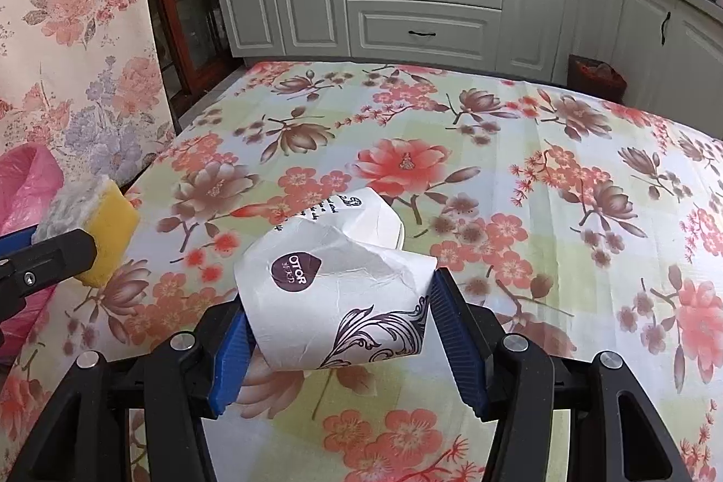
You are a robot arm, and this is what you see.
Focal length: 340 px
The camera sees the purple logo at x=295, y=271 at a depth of 4 inches.
